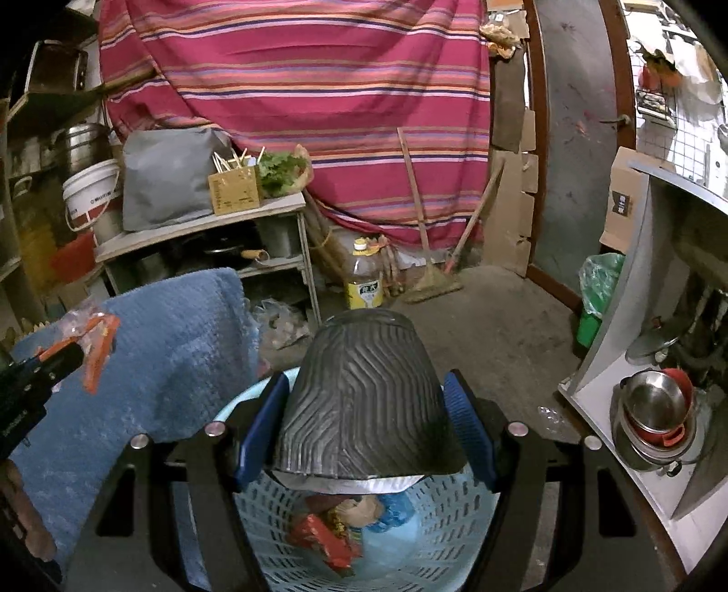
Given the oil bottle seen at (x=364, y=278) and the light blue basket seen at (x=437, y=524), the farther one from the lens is the oil bottle.
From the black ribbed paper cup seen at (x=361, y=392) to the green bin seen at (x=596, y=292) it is 86 centimetres.
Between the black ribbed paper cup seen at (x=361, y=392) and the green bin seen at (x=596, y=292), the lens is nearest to the black ribbed paper cup.
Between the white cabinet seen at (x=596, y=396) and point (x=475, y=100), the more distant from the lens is point (x=475, y=100).
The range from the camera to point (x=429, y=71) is 96 centimetres.
